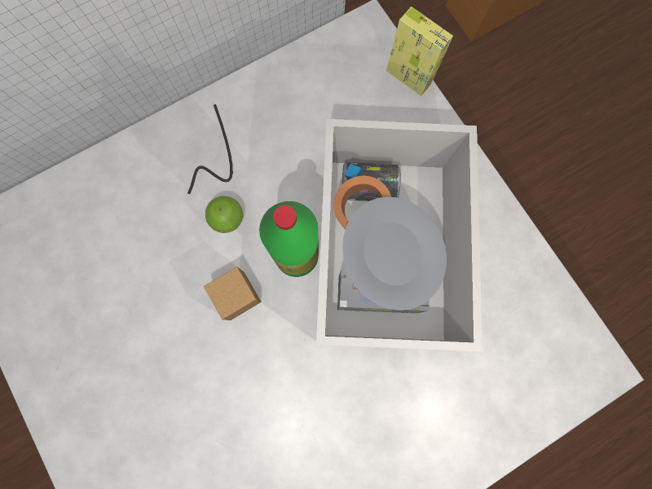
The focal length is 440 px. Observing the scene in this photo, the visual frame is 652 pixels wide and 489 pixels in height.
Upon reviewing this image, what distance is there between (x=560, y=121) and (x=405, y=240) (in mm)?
1552

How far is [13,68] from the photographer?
0.81 meters

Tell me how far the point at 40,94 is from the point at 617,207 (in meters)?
2.06

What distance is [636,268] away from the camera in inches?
70.98

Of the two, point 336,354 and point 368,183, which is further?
point 336,354

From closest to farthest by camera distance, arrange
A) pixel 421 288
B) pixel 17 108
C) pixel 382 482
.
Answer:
pixel 421 288
pixel 382 482
pixel 17 108

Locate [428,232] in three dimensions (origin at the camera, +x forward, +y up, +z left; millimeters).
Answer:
(778, 21, -182)

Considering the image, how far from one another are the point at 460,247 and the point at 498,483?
1303 mm

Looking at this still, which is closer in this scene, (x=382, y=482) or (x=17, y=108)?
(x=382, y=482)

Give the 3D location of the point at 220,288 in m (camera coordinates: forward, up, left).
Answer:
(0.787, -0.080, 0.190)

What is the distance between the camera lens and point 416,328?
33.66 inches

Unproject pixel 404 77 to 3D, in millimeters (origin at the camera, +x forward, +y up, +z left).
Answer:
(937, 356, -168)

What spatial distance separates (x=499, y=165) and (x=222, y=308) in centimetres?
150.7

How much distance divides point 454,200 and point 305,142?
13.07 inches

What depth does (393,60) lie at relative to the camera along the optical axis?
91.5 centimetres

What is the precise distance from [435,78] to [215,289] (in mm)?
1582

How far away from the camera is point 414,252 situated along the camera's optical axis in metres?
0.77

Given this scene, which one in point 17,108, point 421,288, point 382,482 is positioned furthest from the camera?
point 17,108

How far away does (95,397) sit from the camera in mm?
824

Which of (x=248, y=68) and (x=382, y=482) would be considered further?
(x=248, y=68)

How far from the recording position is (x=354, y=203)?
2.956 feet

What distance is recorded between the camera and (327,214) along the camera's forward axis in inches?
28.47

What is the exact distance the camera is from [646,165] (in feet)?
6.20
